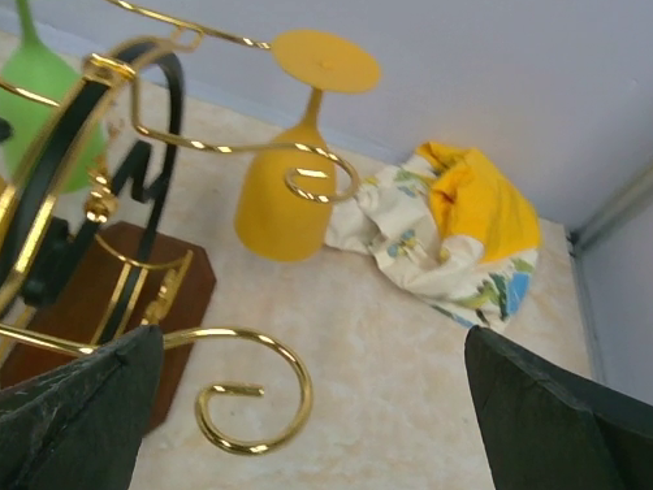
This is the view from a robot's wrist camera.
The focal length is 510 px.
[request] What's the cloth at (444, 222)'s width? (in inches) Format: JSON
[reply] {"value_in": 8.7}
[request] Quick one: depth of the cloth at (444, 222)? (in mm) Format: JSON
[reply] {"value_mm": 573}
